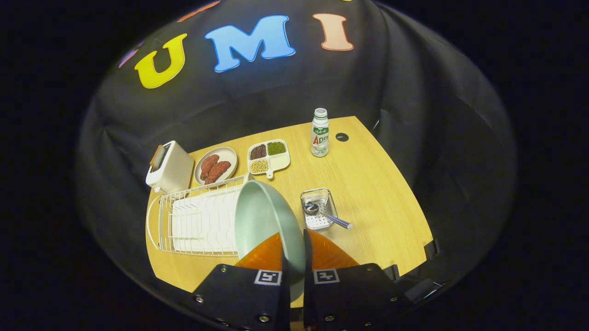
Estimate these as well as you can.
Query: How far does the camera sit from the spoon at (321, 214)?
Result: approx. 384 mm
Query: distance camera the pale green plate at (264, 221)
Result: approx. 209 mm
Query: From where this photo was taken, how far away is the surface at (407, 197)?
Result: approx. 403 mm
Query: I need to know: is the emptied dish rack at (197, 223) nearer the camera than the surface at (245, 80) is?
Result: yes
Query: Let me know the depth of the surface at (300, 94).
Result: approx. 637 mm
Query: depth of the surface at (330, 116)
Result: approx. 790 mm
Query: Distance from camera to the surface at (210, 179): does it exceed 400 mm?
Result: yes
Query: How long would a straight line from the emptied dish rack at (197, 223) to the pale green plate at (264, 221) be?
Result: approx. 353 mm
